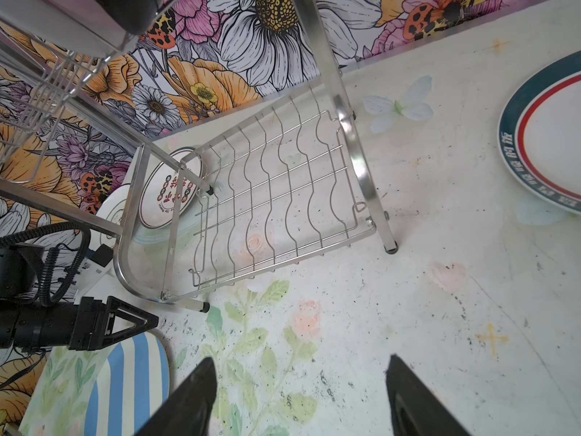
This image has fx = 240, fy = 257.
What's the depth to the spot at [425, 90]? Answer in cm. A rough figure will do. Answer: Depth: 37 centimeters.
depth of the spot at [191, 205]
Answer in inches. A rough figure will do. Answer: About 21 inches from the camera.
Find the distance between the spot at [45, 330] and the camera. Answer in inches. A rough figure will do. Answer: It's 13 inches away.
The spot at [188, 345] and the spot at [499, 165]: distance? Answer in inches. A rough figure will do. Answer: It's about 19 inches.
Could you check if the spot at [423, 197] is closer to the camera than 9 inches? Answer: nope
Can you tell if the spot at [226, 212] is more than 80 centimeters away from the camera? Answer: nope
